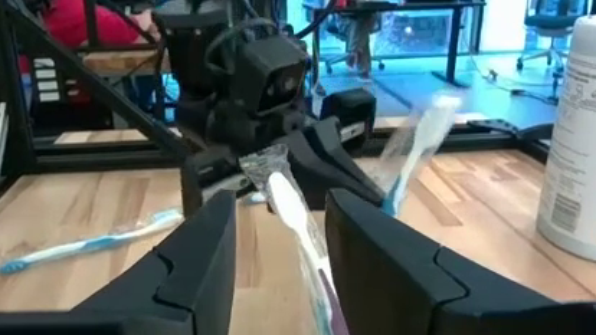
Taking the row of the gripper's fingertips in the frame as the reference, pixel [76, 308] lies below it.
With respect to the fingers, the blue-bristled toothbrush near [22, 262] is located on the left.
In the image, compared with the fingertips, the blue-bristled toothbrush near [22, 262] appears lower.
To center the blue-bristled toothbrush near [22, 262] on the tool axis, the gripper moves 9.0 inches to the left and 8.7 inches down.
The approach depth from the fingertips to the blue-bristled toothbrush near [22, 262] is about 11.2 inches.
